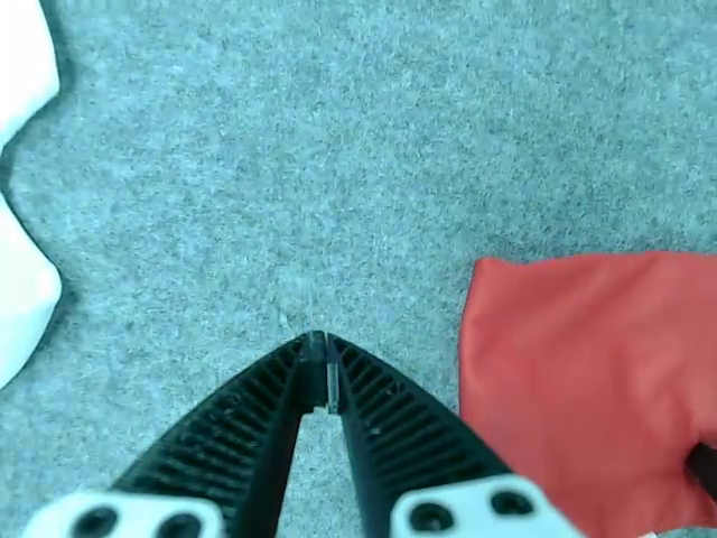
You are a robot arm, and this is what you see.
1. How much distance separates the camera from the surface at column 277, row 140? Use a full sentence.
The photo places the surface at column 277, row 140 at a depth of 0.242 meters.
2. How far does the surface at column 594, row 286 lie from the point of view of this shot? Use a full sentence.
From the viewpoint of this photo, the surface at column 594, row 286 is 0.250 meters away.
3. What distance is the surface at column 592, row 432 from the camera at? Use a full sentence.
The photo places the surface at column 592, row 432 at a depth of 0.253 meters.
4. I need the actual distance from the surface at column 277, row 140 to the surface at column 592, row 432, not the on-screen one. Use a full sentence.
The straight-line distance between the surface at column 277, row 140 and the surface at column 592, row 432 is 0.210 meters.
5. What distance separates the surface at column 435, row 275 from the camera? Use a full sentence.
In camera coordinates, the surface at column 435, row 275 has a depth of 0.250 meters.
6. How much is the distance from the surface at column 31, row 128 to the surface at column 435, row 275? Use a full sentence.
The surface at column 435, row 275 lies at a distance from the surface at column 31, row 128 of about 0.203 meters.
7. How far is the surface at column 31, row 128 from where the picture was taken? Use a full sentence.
Along the camera's viewing axis, the surface at column 31, row 128 is 0.238 meters out.
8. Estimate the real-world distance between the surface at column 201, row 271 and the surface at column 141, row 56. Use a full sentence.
Measured point to point, the surface at column 201, row 271 and the surface at column 141, row 56 are 0.103 meters apart.
